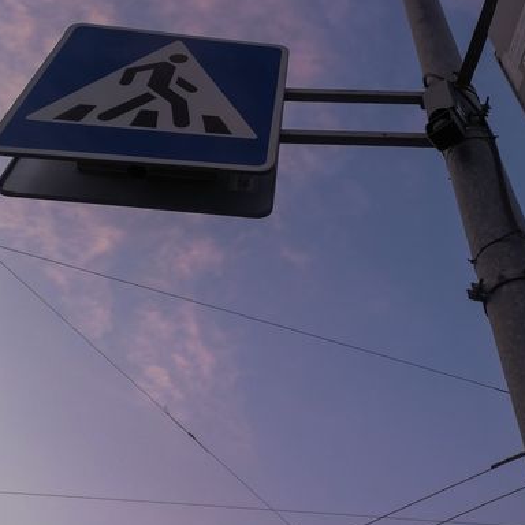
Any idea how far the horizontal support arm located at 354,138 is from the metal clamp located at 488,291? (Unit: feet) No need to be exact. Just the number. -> 2
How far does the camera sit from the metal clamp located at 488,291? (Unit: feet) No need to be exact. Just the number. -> 5
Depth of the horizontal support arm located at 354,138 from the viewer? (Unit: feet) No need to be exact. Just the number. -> 6
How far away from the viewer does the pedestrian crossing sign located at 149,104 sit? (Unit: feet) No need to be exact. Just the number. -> 6
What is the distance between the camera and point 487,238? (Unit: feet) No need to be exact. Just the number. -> 5
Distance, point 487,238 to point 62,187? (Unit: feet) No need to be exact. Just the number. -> 3
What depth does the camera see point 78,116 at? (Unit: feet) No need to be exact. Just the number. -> 5
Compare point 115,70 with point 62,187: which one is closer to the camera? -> point 62,187
